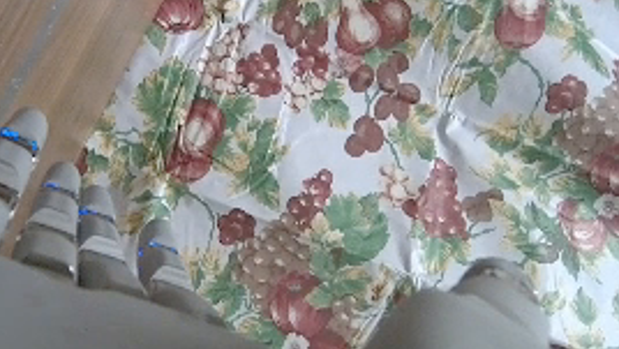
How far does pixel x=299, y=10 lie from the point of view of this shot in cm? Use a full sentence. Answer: The z-distance from the camera to pixel x=299, y=10 is 64.2cm.
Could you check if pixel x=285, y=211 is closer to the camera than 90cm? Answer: Yep.
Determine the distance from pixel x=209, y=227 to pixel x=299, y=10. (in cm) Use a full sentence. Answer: The vector from pixel x=209, y=227 to pixel x=299, y=10 has a length of 27.3cm.
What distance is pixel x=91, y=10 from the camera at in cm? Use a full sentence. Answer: From where the picture was taken, pixel x=91, y=10 is about 37.2cm away.
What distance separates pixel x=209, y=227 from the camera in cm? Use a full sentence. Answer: From where the picture was taken, pixel x=209, y=227 is about 58.4cm away.
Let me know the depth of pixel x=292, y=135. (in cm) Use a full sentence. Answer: The range from the camera to pixel x=292, y=135 is 61.9cm.
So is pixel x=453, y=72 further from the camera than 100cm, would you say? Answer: Nope.
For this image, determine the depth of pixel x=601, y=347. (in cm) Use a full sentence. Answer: Seen from the camera, pixel x=601, y=347 lies at a depth of 67.0cm.
